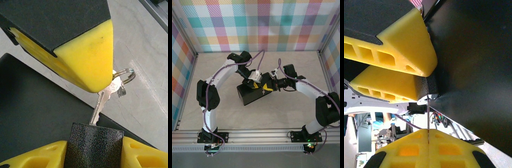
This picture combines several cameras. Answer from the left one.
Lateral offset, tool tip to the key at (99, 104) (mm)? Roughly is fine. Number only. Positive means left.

-5

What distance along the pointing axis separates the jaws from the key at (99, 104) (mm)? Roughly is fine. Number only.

18

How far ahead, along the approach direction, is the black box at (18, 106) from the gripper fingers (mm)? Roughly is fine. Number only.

26

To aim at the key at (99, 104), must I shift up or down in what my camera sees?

up

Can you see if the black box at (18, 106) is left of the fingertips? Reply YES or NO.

YES

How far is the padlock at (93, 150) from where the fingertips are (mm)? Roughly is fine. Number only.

11

